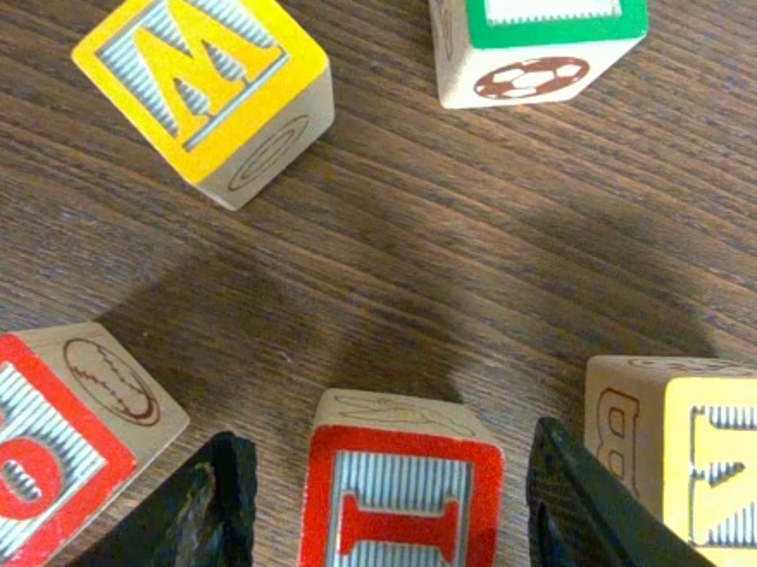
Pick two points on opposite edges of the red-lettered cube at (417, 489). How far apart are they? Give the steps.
True span ≈ 3.0 cm
Endpoints: (307, 479), (499, 497)
Span in the image = √((499 − 307)² + (497 − 479)²) = 193 px
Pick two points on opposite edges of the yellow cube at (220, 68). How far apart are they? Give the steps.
True span ≈ 3.0 cm
Endpoints: (147, 137), (284, 10)
Span in the image = √((284 − 147)² + (137 − 10)²) = 187 px
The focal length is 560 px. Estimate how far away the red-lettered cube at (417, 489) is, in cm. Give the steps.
Distance = focal length × true span ÷ span in the image = 560 × 3.0 ÷ 193 = 8.7 cm
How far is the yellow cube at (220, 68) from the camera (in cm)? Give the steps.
Distance = focal length × true span ÷ span in the image = 560 × 3.0 ÷ 187 = 9.0 cm
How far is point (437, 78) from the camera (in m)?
0.121
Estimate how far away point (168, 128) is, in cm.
8.9
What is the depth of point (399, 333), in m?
0.119
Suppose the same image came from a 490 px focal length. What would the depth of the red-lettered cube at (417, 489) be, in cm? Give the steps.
Distance = focal length × true span ÷ span in the image = 490 × 3.0 ÷ 193 = 7.6 cm
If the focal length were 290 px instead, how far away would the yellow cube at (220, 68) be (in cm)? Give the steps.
Distance = focal length × true span ÷ span in the image = 290 × 3.0 ÷ 187 = 4.7 cm
